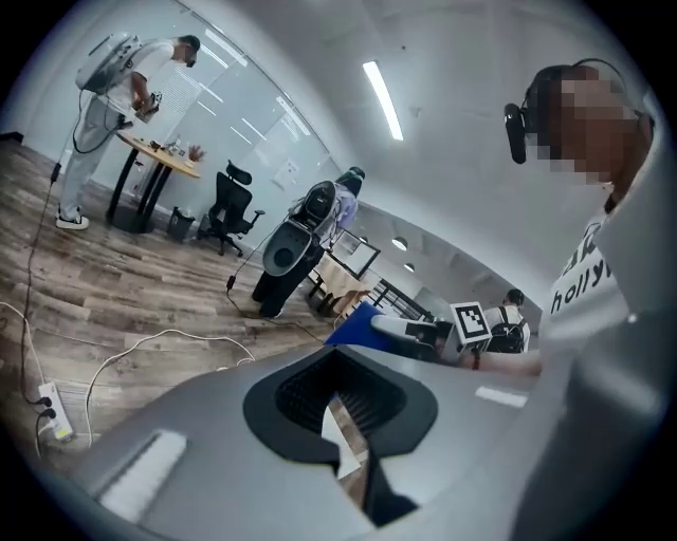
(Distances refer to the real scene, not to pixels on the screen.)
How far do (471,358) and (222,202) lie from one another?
7.351ft

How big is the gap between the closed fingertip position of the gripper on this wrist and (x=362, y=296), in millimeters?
2698

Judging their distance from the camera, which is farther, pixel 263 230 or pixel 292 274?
pixel 263 230

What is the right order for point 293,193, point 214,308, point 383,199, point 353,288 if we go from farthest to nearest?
point 383,199, point 293,193, point 353,288, point 214,308

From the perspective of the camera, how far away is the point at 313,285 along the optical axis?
130.19 inches

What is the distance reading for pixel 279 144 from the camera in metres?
2.08

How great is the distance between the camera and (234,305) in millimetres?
1262

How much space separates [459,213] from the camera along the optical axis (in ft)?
7.77

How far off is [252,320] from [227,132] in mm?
2394

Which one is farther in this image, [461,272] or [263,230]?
[461,272]

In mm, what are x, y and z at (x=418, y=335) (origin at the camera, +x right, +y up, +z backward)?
(125, -101, -209)

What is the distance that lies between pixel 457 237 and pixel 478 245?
387mm

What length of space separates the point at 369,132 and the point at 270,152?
90.43 inches

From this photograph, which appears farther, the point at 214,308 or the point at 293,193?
the point at 293,193

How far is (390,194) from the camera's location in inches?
122.60

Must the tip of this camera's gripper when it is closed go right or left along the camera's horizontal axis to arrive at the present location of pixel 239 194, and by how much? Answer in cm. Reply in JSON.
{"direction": "left", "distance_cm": 101.7}

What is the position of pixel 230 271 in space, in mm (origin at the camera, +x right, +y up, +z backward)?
(-1212, -46, -1687)

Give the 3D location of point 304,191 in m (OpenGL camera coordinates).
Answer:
(-0.571, 1.475, -2.923)

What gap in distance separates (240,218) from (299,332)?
1.49 m

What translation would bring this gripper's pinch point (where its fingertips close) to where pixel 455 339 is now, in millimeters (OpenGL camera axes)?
(163, -49, -71)

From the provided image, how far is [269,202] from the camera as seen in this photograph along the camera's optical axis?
2573mm

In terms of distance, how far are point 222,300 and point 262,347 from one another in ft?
1.78

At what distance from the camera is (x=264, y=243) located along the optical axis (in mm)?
2954

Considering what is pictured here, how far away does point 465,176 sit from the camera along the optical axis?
241.7 cm

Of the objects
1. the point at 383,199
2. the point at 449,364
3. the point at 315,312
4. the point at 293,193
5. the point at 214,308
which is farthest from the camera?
the point at 383,199

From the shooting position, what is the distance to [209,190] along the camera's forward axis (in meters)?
1.82

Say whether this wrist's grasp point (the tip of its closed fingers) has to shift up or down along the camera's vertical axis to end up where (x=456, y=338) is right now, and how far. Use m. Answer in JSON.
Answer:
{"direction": "down", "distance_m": 0.048}
